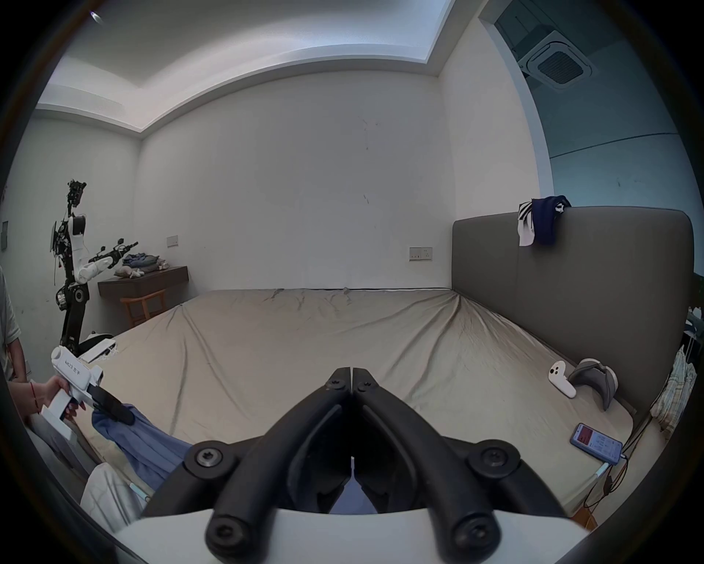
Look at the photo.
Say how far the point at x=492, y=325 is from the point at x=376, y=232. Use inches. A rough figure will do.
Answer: 38 in.
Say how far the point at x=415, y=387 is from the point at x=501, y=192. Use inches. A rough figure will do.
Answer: 40 in.
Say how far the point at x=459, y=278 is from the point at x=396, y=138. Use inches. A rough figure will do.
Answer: 44 in.
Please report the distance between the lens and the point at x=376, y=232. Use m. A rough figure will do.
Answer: 1.44 m.
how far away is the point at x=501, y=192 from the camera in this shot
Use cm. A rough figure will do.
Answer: 84 cm.
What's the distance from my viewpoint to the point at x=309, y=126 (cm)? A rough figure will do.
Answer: 127 cm.
